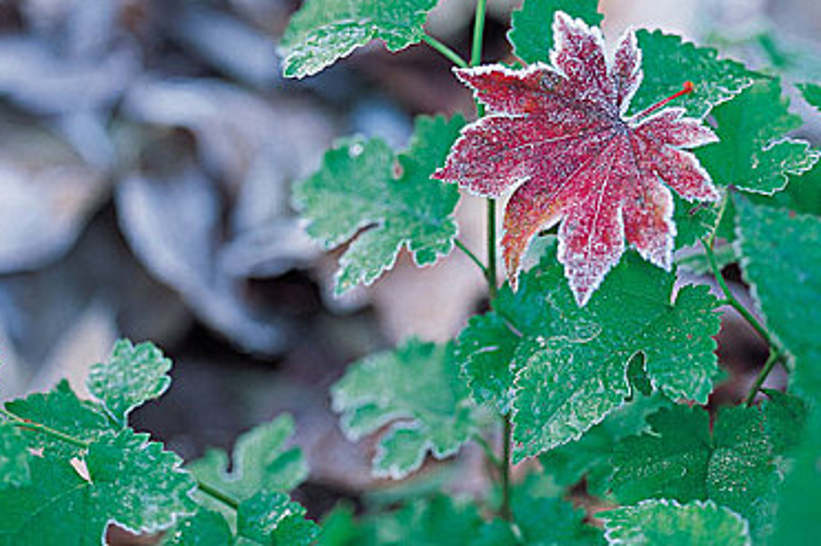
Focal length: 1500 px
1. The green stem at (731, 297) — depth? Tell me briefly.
That's 38.0 centimeters.
